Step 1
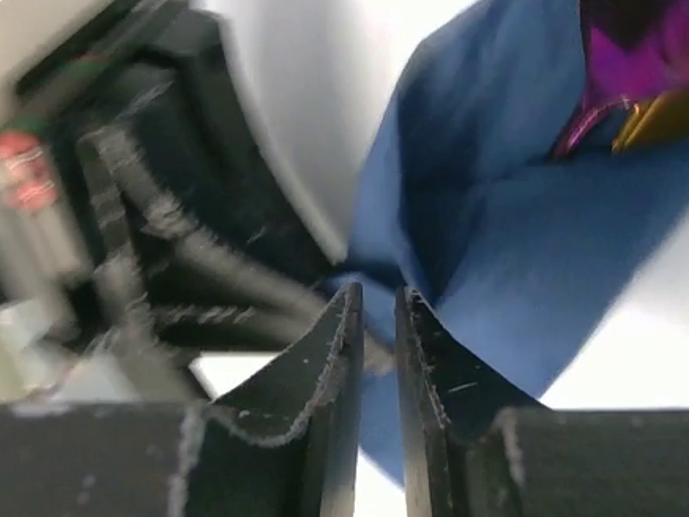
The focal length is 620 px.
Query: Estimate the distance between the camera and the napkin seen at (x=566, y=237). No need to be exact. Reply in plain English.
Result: In camera coordinates, the napkin seen at (x=566, y=237) has a depth of 14 cm.
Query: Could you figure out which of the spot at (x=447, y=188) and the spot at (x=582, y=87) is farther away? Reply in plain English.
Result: Between the spot at (x=582, y=87) and the spot at (x=447, y=188), the one that lies farther from the camera is the spot at (x=447, y=188).
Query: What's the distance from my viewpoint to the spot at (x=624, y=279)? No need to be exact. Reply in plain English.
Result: The distance from the camera to the spot at (x=624, y=279) is 13 cm.
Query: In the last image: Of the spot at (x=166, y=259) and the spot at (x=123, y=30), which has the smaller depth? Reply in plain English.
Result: Of the two, the spot at (x=166, y=259) and the spot at (x=123, y=30), the one nearest the camera is the spot at (x=123, y=30).
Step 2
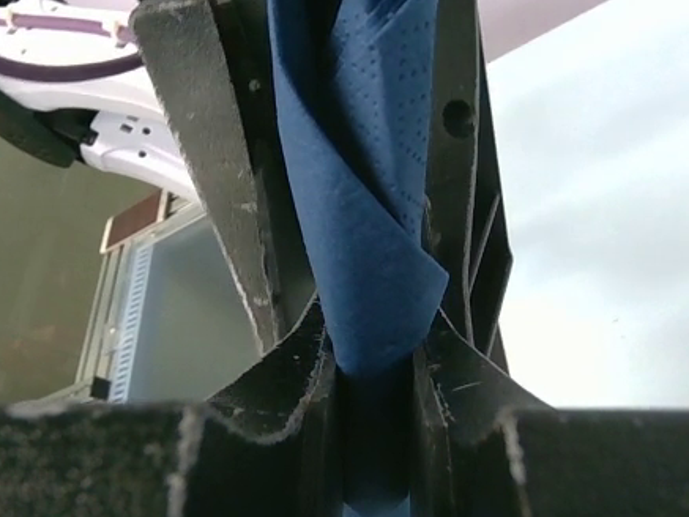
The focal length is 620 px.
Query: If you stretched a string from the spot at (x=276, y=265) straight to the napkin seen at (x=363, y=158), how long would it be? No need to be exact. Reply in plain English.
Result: The estimated distance from the napkin seen at (x=363, y=158) to the spot at (x=276, y=265) is 7 cm.
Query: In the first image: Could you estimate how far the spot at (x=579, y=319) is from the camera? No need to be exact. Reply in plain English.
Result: The depth of the spot at (x=579, y=319) is 15 cm.
